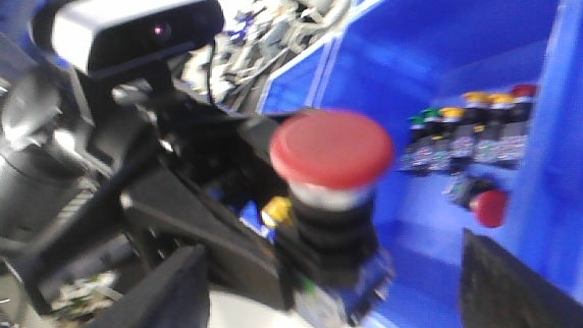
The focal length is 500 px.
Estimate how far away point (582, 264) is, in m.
0.19
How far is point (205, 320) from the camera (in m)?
0.11
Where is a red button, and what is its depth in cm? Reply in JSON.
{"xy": [329, 149], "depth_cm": 14.6}
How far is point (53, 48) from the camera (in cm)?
21.8
